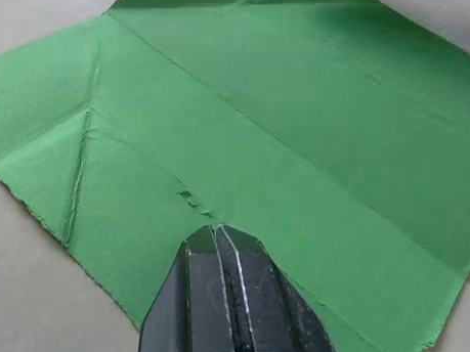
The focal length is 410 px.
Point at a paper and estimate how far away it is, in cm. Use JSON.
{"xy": [269, 103], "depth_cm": 13.1}
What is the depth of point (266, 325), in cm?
6.2
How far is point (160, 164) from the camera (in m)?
0.114
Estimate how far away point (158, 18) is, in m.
0.149
